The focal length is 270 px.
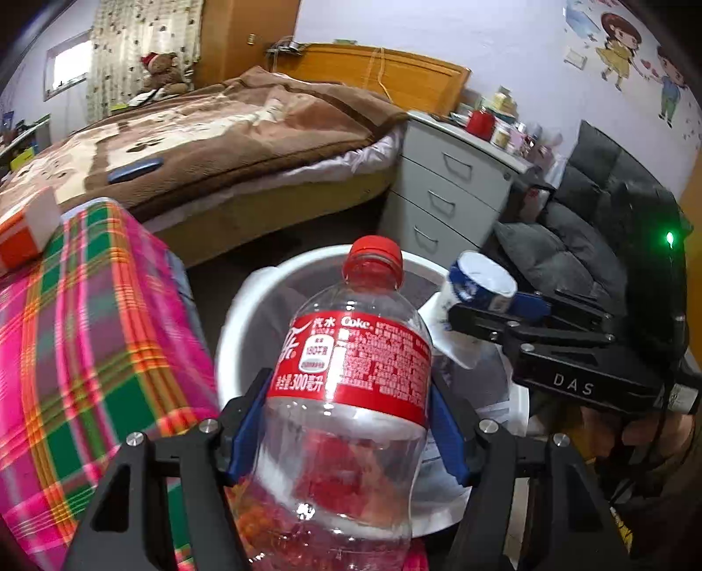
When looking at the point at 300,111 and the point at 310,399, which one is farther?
the point at 300,111

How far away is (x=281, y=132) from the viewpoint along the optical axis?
26.13 inches

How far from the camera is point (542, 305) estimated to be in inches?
6.03

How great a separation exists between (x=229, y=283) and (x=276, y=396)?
81.0 centimetres

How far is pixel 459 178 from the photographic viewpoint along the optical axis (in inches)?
27.05

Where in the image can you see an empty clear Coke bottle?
(351, 395)

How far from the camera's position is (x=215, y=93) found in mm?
1049

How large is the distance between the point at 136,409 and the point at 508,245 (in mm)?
648

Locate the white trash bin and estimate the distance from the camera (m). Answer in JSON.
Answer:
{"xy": [246, 316], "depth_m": 0.182}

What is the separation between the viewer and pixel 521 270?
19.49 inches

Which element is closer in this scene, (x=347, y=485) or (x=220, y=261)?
(x=347, y=485)

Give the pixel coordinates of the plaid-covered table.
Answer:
(88,351)

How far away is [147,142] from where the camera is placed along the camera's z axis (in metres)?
0.557

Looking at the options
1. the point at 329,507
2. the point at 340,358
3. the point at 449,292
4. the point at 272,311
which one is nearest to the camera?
the point at 329,507

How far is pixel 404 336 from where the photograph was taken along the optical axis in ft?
0.318

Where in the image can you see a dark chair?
(592, 229)

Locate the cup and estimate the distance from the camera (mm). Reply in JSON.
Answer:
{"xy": [475, 289], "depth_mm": 150}

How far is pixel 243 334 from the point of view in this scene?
0.571 ft

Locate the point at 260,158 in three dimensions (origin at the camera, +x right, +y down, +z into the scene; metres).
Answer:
(-0.194, -0.321, 0.519)

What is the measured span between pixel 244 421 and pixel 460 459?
69mm

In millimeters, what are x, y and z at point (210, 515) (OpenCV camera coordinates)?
(-30, 48, 40)

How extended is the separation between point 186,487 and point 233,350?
0.403 feet
